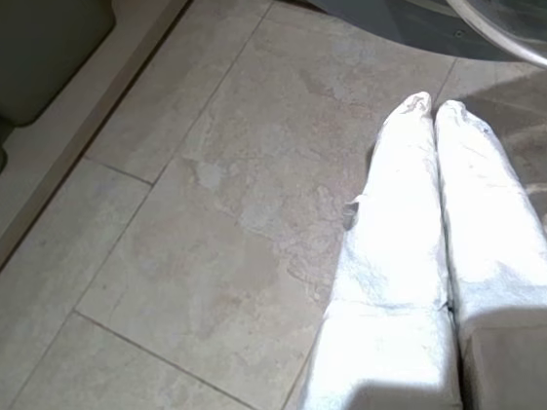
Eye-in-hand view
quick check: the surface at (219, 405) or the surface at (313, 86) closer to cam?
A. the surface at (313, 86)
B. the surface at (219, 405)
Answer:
B.
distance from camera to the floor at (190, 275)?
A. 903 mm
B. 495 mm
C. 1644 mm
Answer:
A.
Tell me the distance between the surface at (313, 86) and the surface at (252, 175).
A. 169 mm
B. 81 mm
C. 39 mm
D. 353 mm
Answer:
A.
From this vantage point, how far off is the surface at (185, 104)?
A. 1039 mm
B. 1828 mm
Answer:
A.
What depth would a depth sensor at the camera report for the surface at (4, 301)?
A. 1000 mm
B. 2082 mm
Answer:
A.
